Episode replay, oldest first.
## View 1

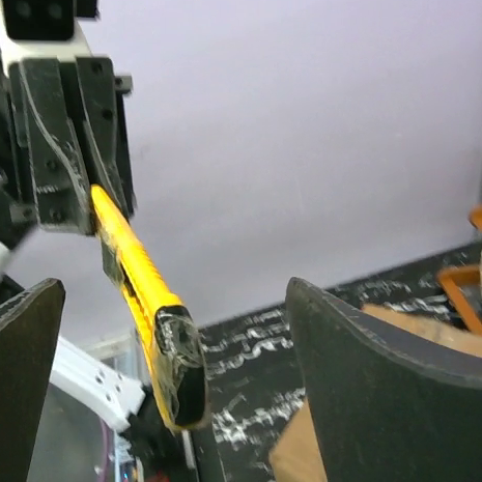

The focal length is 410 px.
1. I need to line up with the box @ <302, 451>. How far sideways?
0.129 m to the right
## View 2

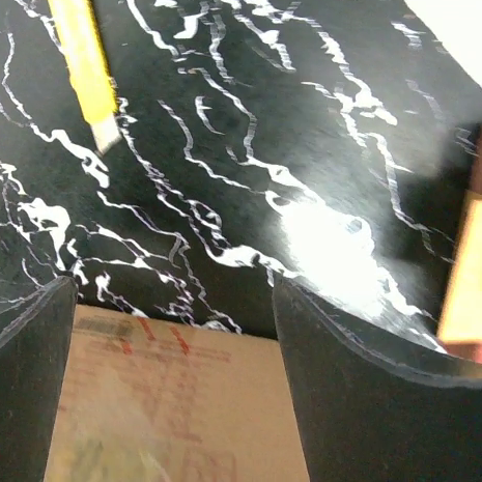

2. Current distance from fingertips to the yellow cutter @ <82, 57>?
~0.182 m
